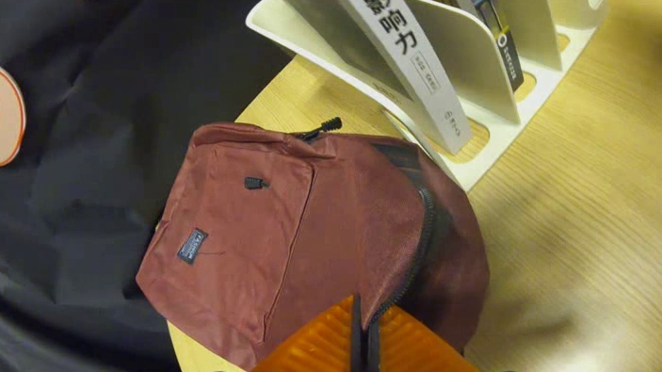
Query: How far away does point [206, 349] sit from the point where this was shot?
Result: 35.3 centimetres
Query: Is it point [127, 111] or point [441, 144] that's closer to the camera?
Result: point [441, 144]
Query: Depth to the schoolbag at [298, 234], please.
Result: 28.6 centimetres
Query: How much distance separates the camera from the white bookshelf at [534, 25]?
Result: 18.2 centimetres
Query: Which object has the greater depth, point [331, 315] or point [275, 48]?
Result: point [275, 48]
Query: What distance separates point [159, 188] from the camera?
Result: 58.3 centimetres
